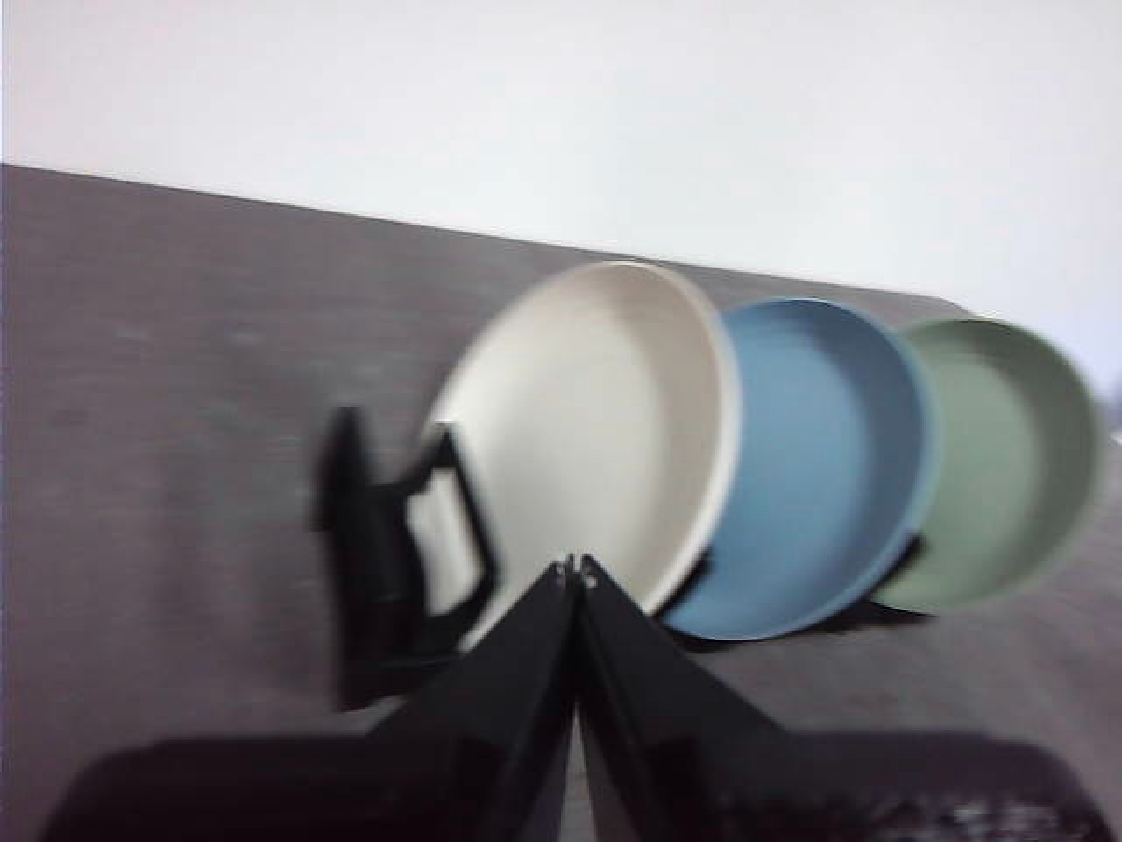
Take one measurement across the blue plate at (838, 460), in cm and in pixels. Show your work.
Actual size: about 18.1 cm
Edge pixels: (783, 633), (847, 310)
Size in pixels = sqrt((847 - 783)^2 + (633 - 310)^2) = 329 px
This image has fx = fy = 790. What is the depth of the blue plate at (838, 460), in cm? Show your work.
Depth = focal length * actual size / size in pixels = 790 * 18.1 / 329 = 43.5 cm
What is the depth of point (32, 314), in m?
0.49
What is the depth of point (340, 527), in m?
0.41
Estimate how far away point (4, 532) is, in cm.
37.5
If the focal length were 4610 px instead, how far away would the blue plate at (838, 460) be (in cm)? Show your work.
Depth = focal length * actual size / size in pixels = 4610 * 18.1 / 329 = 253.6 cm
